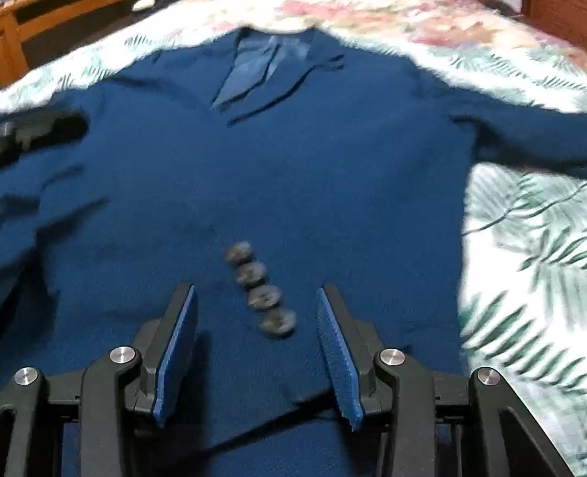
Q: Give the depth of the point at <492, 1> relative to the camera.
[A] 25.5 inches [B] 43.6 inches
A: B
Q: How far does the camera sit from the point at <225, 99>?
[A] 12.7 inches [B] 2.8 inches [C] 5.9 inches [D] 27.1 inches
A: A
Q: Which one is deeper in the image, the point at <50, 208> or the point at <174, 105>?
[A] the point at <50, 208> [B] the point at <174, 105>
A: B
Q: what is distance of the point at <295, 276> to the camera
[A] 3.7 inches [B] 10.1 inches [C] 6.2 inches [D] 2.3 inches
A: C
